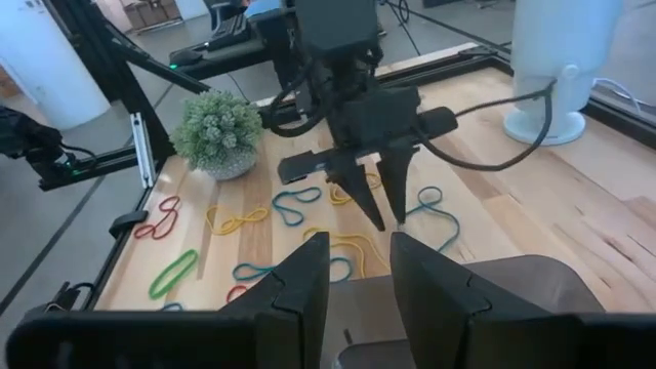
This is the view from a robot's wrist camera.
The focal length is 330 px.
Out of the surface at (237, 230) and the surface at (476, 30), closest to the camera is the surface at (237, 230).
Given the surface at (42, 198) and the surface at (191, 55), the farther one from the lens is the surface at (42, 198).
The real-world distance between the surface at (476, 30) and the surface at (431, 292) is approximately 3886 millimeters.
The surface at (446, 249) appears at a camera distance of 364 millimeters.
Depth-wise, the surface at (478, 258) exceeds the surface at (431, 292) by 271 millimeters.
